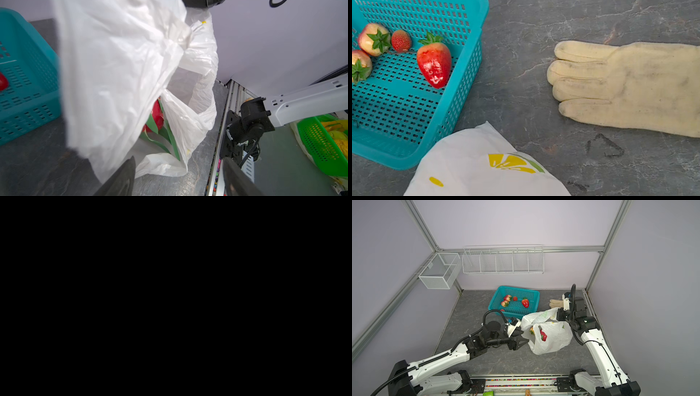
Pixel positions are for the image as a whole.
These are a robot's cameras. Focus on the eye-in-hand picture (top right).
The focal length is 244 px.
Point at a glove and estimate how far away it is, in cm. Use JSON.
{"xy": [667, 88], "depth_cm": 34.5}
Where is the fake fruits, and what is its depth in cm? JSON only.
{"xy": [434, 64], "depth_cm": 41.2}
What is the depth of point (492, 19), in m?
0.48
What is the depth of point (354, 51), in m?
0.46
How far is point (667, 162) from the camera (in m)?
0.32
